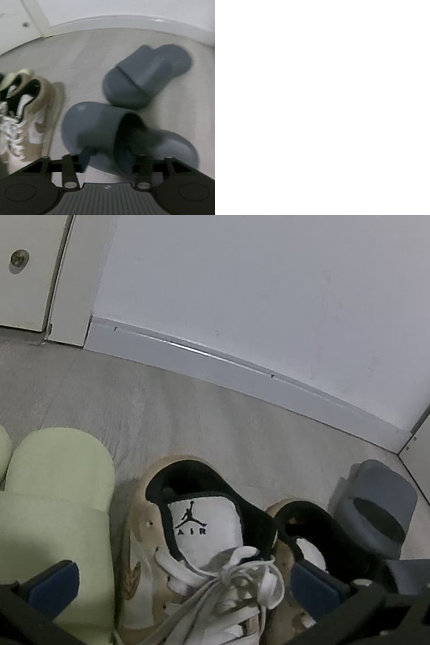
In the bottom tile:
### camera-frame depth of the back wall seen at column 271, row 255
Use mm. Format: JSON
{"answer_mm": 481}

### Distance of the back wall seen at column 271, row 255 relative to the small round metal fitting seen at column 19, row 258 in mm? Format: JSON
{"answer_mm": 383}

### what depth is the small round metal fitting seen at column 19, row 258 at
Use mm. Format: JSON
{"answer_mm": 403}

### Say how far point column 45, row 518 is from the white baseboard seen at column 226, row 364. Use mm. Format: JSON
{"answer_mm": 431}

